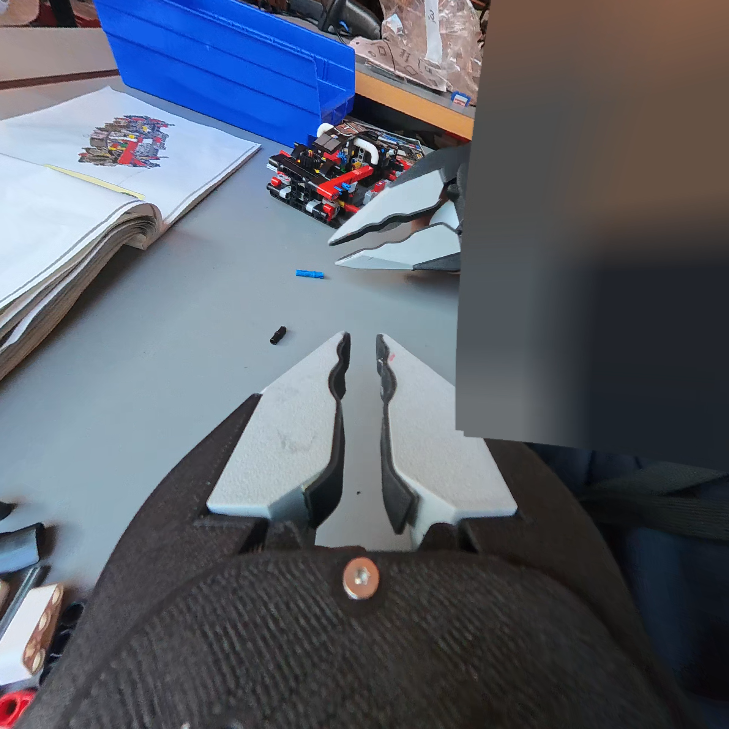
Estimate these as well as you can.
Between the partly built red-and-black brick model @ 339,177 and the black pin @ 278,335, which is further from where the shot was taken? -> I'd go with the partly built red-and-black brick model.
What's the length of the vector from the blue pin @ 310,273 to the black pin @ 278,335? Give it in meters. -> They're about 0.082 meters apart.
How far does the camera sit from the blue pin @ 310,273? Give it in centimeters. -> 27.1 centimeters.
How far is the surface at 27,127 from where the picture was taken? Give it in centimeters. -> It's about 29.2 centimeters away.
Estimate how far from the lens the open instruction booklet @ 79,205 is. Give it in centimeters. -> Somewhere near 20.9 centimeters.
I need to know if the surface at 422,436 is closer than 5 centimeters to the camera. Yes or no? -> No.
